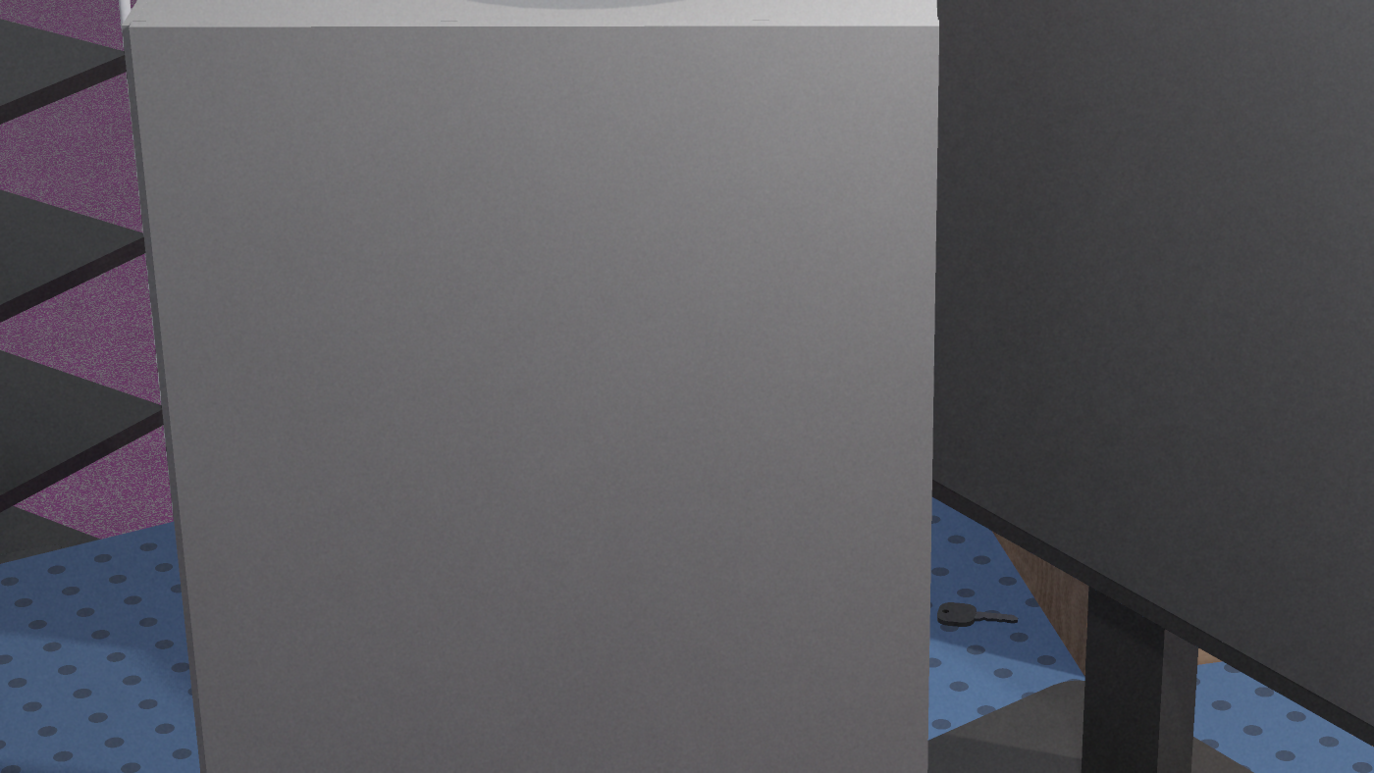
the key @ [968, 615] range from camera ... 1.84m
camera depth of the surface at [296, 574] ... 1.29m
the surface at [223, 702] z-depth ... 1.32m
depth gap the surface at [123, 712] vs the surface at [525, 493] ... 0.50m
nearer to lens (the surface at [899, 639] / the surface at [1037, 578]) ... the surface at [899, 639]
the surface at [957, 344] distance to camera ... 1.63m
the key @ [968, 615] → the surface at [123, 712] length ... 0.49m
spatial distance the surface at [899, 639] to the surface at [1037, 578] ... 0.57m
